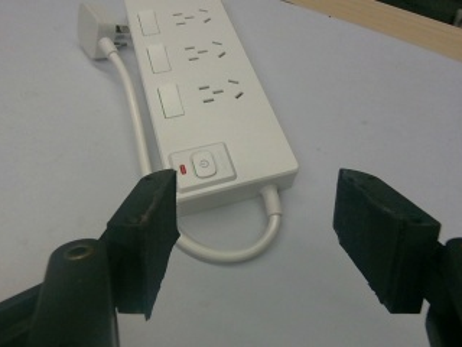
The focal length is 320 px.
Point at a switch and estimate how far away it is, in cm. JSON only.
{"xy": [156, 52], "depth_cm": 24.7}
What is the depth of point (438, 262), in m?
0.066
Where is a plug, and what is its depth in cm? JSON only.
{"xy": [97, 26], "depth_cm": 24.7}
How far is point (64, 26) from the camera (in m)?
0.293
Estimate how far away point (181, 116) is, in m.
0.220
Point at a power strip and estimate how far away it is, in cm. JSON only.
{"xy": [224, 148], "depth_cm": 20.8}
